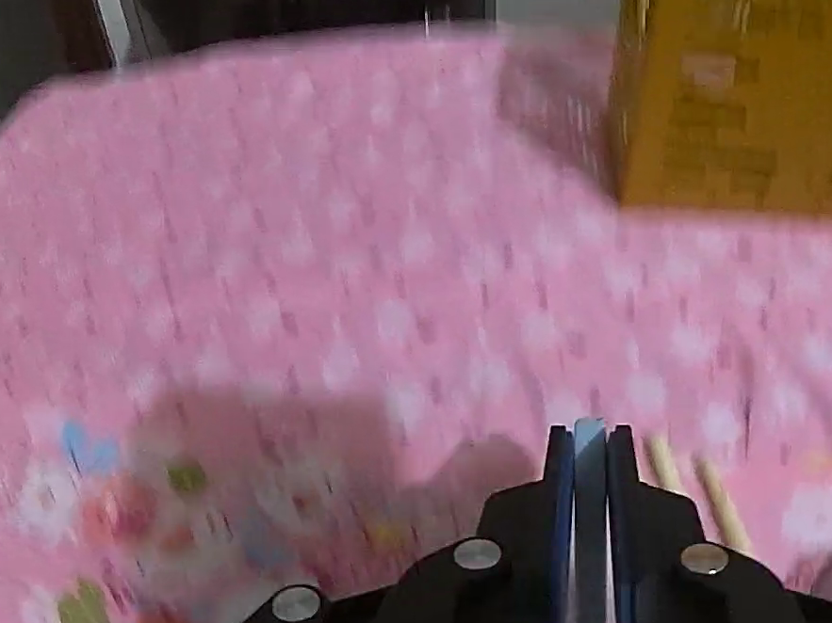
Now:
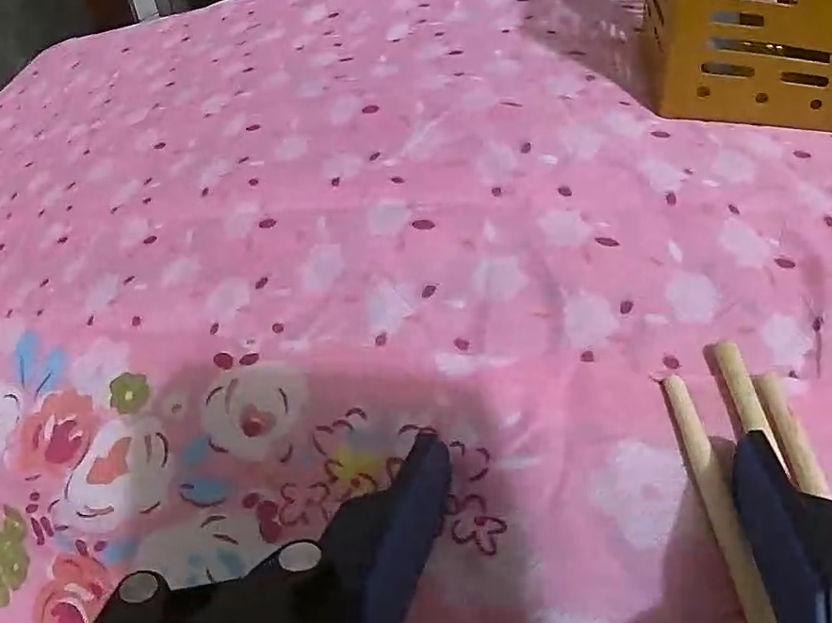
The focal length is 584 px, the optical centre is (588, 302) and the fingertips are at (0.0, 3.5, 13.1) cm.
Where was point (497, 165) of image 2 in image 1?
[482, 266]
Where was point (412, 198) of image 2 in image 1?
[412, 300]
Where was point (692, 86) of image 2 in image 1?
[650, 184]
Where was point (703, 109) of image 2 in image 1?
[660, 201]
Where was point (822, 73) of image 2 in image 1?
[766, 171]
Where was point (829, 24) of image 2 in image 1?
[774, 129]
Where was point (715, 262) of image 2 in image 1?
[665, 361]
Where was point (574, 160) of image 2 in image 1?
[547, 262]
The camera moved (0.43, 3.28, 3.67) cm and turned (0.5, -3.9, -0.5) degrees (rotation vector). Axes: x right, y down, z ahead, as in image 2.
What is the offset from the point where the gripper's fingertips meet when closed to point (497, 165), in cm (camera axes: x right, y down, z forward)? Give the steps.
Same point in image 1: (482, 266)
Lens distortion: small
Corrected for the turn = (482, 266) rotated by (-0.5, 3.9, 0.5) degrees = (523, 271)
Parallax in y = 271 - 165 = 106 px
Pixels from centre = 271 - 302 = -31 px
Depth = (focal length * move down - pixels from centre * move ahead) / parallax = (584 * 3.28 - (-31) * 3.67) / 106 = (1915.52 - (-113.77)) / 106 = 2029.29 / 106 = 19.1 cm
Right of the camera = (x - centre x) * depth / focal length = (497 - 588) * 19.1 / 584 = -3.0 cm
Down from the camera = (y - centre y) * depth / focal length = (165 - 302) * 19.1 / 584 = -4.5 cm
From the fingertips = (right, down, depth) - fingertips = (-3.0, -4.5, 19.1) - (0.0, 3.5, 13.1) = (-3.0, -8.0, 6.0) cm
Would the fingertips close on that exact spot? no
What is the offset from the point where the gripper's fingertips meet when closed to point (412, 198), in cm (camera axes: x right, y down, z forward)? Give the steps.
Same point in image 1: (412, 300)
Lens distortion: small
Corrected for the turn = (412, 300) rotated by (-0.5, 3.9, 0.5) degrees = (455, 304)
Parallax in y = 304 - 198 = 106 px
Pixels from centre = 304 - 302 = 2 px
Depth = (focal length * move down - pixels from centre * move ahead) / parallax = (584 * 3.28 - 2 * 3.67) / 106 = (1915.52 - 7.34) / 106 = 1908.18 / 106 = 18.0 cm
Right of the camera: about -5.7 cm
Down from the camera: about -3.4 cm
From the fingertips = (right, down, depth) - fingertips = (-5.7, -3.4, 18.0) - (0.0, 3.5, 13.1) = (-5.7, -6.9, 4.9) cm
Would the fingertips close on that exact spot? no
